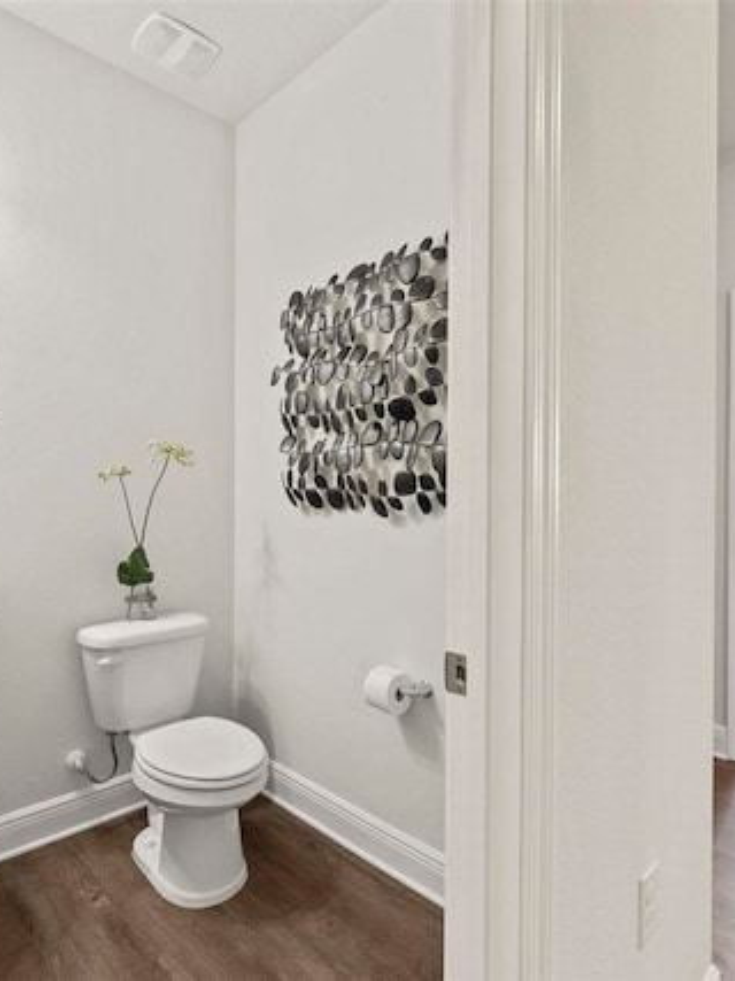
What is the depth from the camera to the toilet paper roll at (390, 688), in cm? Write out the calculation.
Edges: (364, 678), (413, 702)
Actual span parallel to the image plane ≈ 15.3 cm
Apparent span = √((413 - 364)² + (702 - 678)²) = 55 px
Focal length ≈ 670 px
Distance = focal length × actual span / apparent span = 670 × 15.3 / 55 = 186.4 cm
